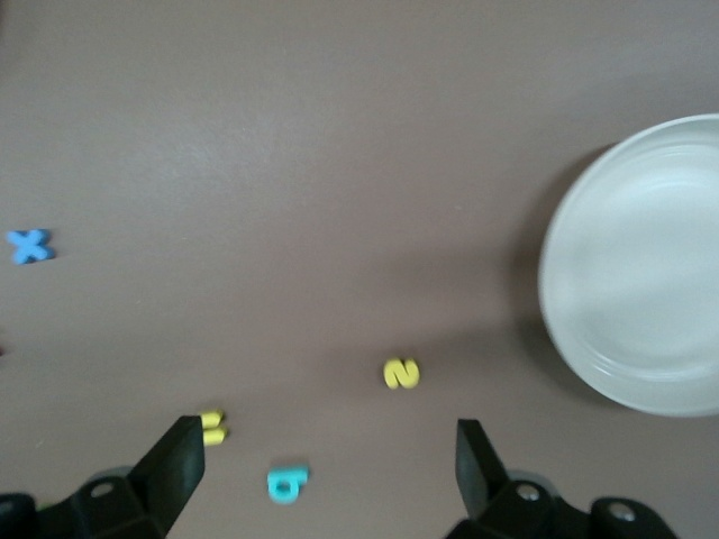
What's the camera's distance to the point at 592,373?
30.4 cm

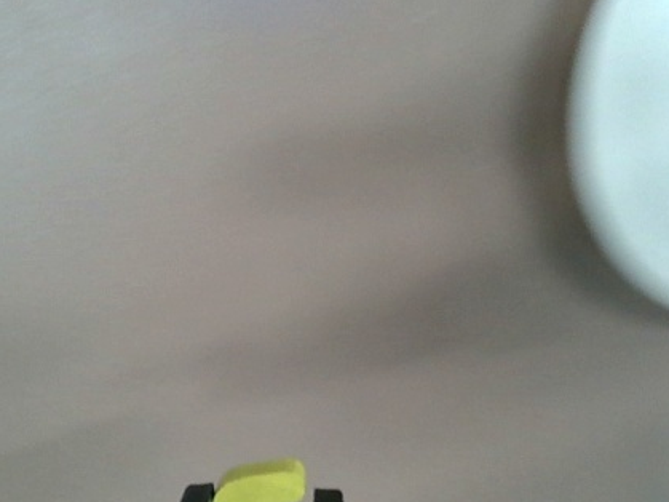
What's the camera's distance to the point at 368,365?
28.6 cm

